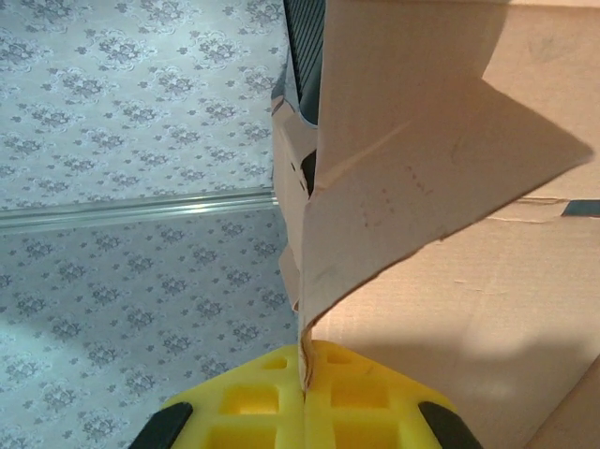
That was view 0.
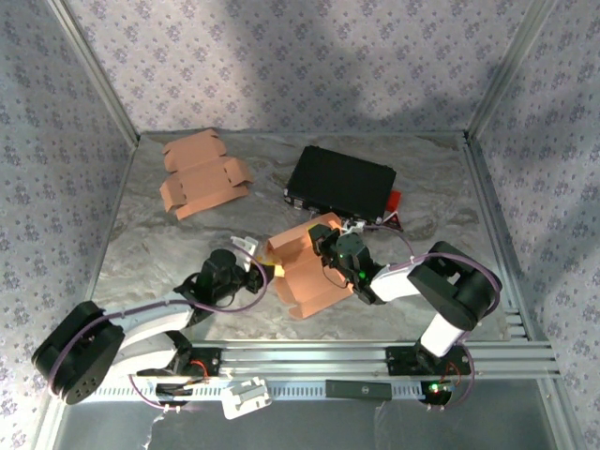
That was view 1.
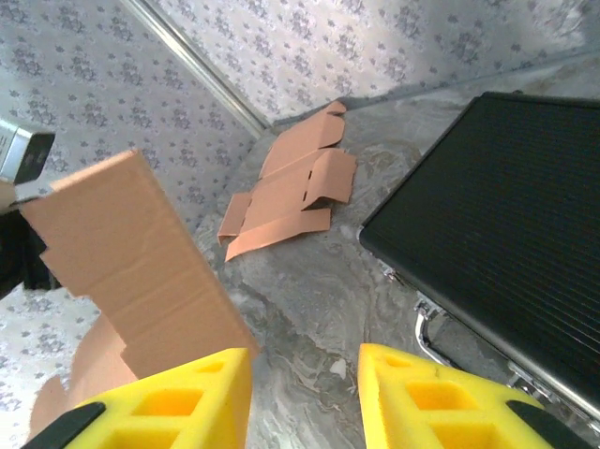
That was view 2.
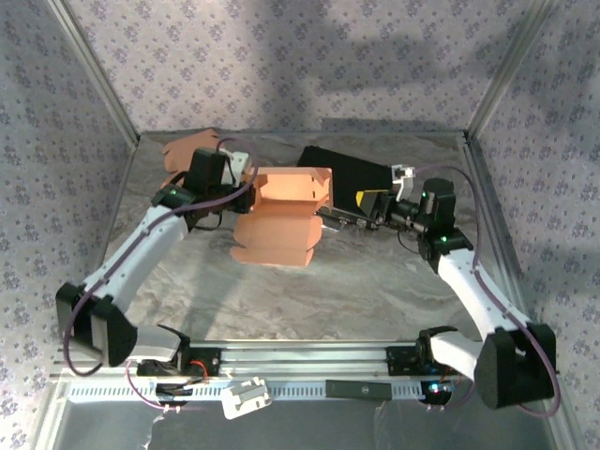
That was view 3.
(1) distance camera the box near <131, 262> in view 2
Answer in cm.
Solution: 13.4 cm
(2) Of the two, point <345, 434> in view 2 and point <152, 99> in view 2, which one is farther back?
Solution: point <152, 99> in view 2
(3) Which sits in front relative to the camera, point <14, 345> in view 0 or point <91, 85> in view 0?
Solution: point <91, 85> in view 0
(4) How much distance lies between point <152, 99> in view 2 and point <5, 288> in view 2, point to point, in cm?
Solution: 62.1 cm
